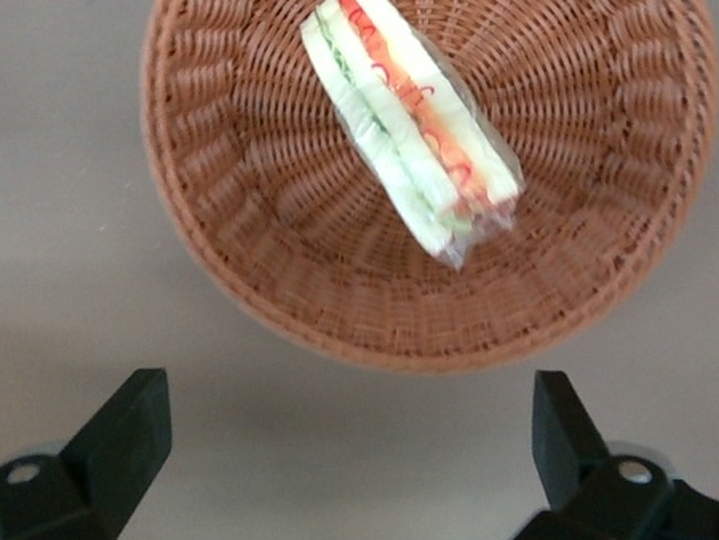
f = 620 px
**Question:** To aim straight at the sandwich located at 405,117, how far up or down in the gripper frame should the gripper travel, in m? Positive means up.
**Answer:** 0.062

**Question:** The gripper needs to line up with the sandwich located at 405,117; what side-to-side move does that take, in m? Use signs: + is right.
**Answer:** 0.014

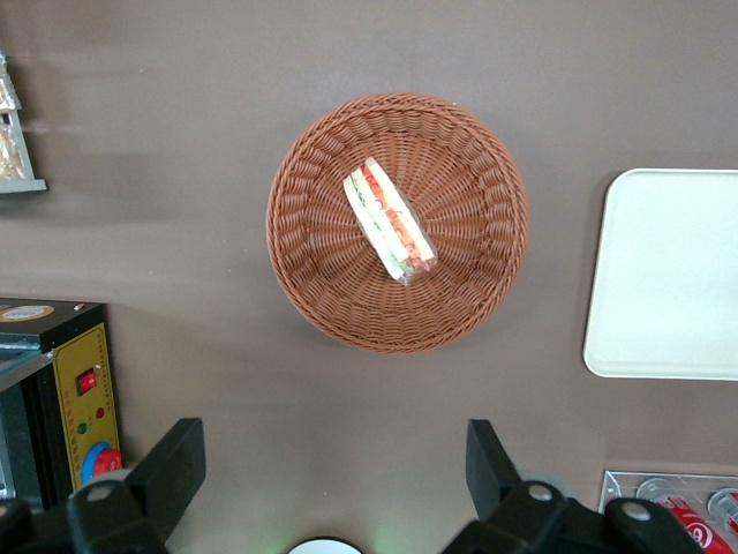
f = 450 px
**Question:** To aim straight at the sandwich located at 389,222, how far up or down in the gripper frame should the gripper travel, in m? Use signs: + is up.
**Answer:** 0.064

**Question:** The gripper needs to line up with the sandwich located at 389,222; what side-to-side move does that take, in m? Use signs: + is right.
**Answer:** 0.031

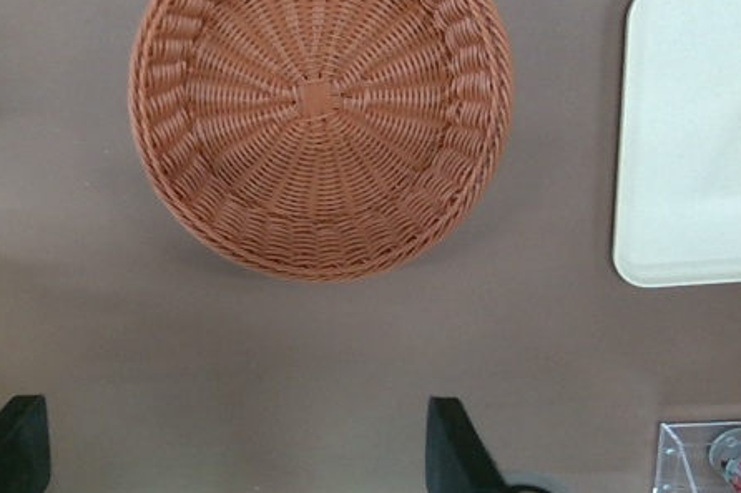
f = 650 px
**Question:** To aim straight at the empty basket located at 319,88, how far up or down in the gripper frame should the gripper travel, in m? Count up as positive.
**Answer:** 0.082

**Question:** The gripper needs to line up with the empty basket located at 319,88; what side-to-side move does that take, in m? Count right as positive.
**Answer:** 0.039

